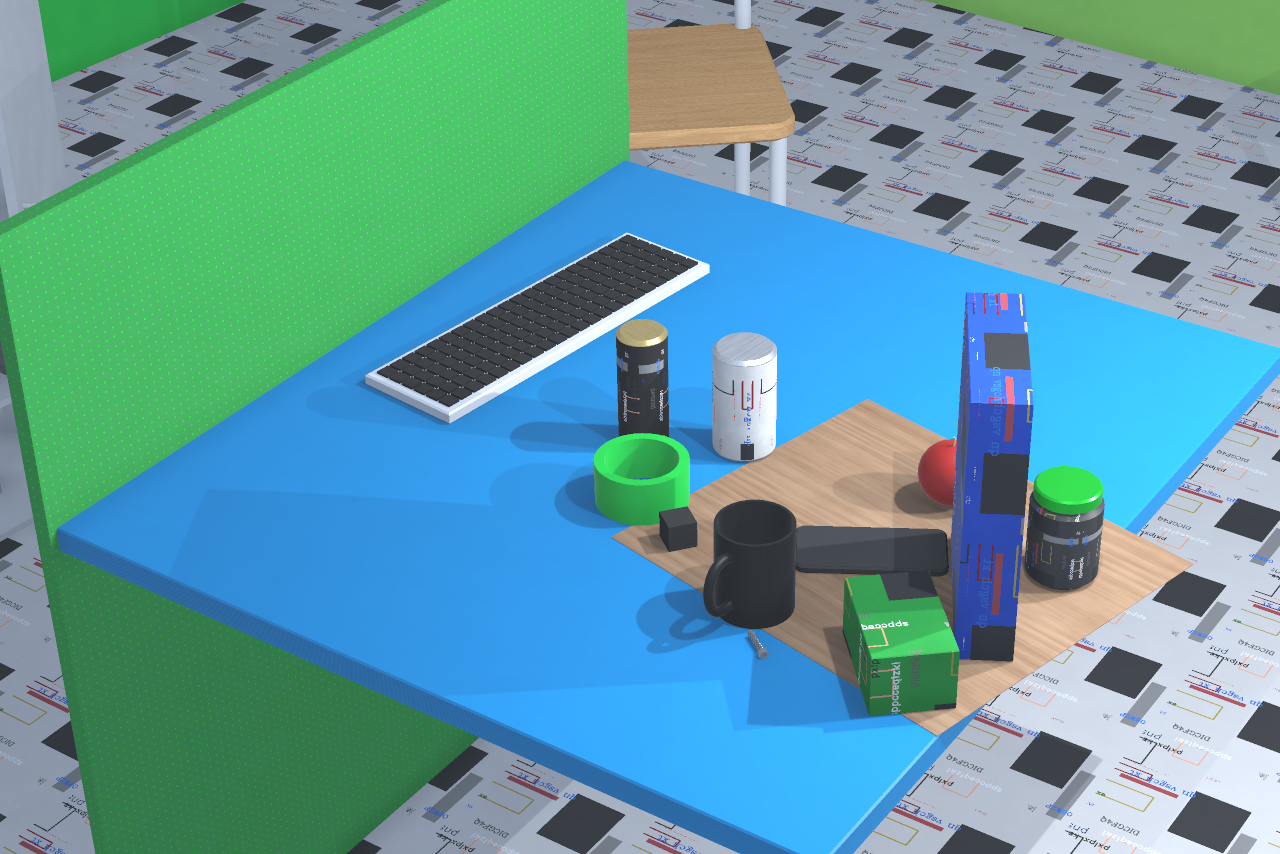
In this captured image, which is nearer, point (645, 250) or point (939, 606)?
point (939, 606)

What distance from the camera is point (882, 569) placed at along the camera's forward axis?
2.320 metres

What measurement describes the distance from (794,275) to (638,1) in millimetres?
2685

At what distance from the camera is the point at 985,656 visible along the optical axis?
2205 millimetres

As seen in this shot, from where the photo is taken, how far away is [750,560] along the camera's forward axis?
2.213m

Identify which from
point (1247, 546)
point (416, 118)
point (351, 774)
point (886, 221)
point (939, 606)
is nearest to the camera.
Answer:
point (939, 606)

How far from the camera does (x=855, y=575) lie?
2.324m

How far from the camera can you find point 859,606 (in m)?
2.173

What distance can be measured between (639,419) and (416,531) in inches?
10.44

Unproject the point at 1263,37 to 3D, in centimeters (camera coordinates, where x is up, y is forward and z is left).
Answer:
(78.9, 488.2, -126.4)

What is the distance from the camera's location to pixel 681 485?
240.2cm

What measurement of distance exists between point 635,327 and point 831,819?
25.22 inches

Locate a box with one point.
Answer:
(991,475)

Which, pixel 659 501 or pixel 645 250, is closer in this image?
pixel 659 501

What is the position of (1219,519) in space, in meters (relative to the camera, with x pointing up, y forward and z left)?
(-0.139, 3.632, -0.874)

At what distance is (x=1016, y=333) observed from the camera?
2.160 m

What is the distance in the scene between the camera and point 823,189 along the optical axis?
4.592m

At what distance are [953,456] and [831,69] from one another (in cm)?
279.1
